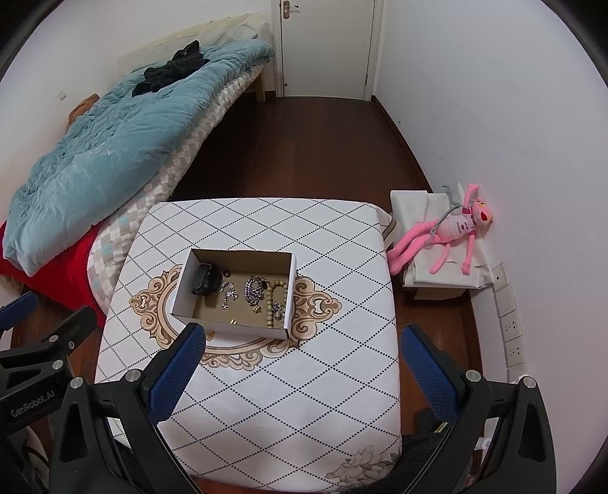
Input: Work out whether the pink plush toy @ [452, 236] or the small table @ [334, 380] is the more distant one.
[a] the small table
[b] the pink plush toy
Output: b
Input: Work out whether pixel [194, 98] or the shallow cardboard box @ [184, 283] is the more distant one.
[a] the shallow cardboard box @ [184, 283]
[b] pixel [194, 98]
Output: b
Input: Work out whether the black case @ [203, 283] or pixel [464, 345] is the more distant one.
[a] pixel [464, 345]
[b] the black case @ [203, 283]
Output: a
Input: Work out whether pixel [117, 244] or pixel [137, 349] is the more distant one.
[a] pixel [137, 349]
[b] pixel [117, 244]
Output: b
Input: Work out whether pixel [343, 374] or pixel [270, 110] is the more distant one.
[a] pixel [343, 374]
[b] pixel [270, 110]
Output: b
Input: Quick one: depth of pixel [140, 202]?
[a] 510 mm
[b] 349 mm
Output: a
